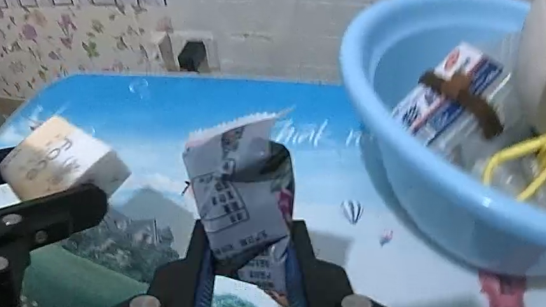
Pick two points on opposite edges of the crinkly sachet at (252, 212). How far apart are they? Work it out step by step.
Actual size ≈ 2.6 cm
Opposite edges: (204, 226), (291, 202)
Size in the image = √((291 - 204)² + (226 - 202)²) = 90 px
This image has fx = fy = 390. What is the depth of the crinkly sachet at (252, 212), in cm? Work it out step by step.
Distance from the camera = focal length × actual size / size in the image = 390 × 2.6 / 90 = 11.3 cm
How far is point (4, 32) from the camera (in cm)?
108.0
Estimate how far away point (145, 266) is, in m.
0.227
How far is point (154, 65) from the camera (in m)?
0.982
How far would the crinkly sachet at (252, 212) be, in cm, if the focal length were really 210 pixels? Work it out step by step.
Distance from the camera = focal length × actual size / size in the image = 210 × 2.6 / 90 = 6.1 cm
